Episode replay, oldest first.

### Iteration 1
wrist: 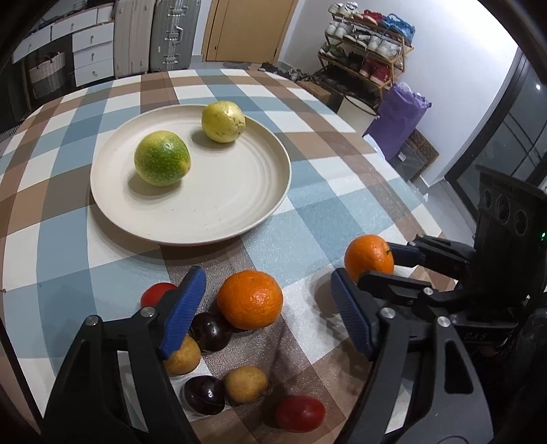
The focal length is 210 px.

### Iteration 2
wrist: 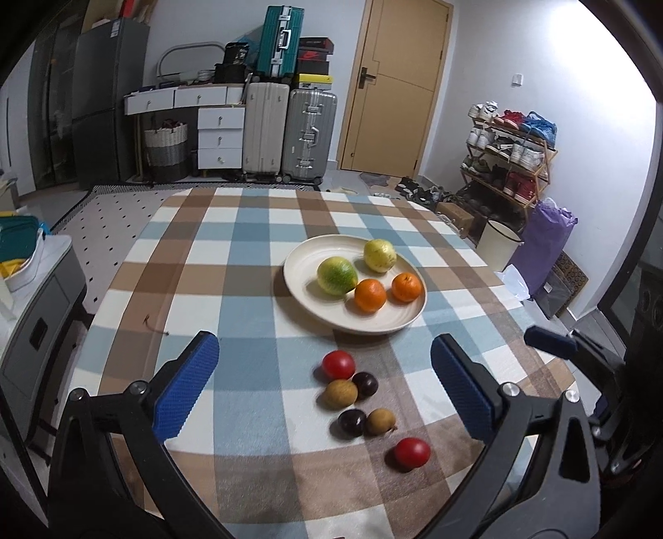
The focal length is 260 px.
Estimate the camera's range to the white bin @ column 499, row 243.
115.4 centimeters
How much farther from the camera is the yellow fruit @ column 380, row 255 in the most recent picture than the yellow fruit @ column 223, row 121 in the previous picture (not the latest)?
16.2 centimeters
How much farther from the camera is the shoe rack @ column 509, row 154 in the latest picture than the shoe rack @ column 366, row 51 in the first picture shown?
17.9 centimeters
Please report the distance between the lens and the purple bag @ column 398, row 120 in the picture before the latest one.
104.7 centimeters
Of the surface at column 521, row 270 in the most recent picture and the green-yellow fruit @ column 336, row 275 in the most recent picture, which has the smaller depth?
the green-yellow fruit @ column 336, row 275 in the most recent picture
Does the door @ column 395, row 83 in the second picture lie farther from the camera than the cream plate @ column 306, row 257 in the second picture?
yes
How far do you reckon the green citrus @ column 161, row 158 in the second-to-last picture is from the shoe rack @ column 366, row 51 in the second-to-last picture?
160.0 centimeters
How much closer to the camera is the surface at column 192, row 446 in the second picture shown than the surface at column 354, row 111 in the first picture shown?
93.3 centimeters
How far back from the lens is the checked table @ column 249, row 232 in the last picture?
43.5 centimeters
